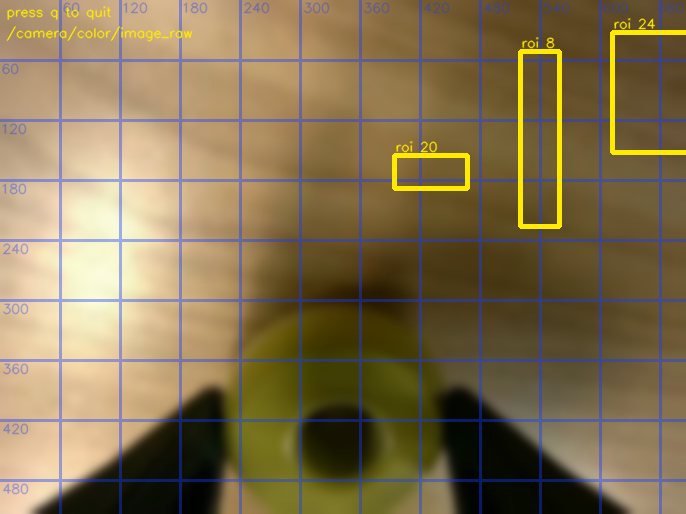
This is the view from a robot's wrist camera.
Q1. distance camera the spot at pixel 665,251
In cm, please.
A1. 10.2 cm

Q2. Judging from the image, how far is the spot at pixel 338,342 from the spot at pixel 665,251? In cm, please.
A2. 8.6 cm

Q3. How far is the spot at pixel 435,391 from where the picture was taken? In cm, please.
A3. 8.2 cm

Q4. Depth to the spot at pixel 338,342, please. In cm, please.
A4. 7.8 cm

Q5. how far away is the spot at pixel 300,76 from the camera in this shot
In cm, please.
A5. 8.3 cm

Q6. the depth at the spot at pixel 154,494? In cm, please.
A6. 6.2 cm

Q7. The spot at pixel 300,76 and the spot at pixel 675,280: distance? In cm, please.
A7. 10.5 cm

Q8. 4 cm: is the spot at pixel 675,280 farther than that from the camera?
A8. yep

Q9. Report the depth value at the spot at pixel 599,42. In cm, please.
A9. 8.7 cm

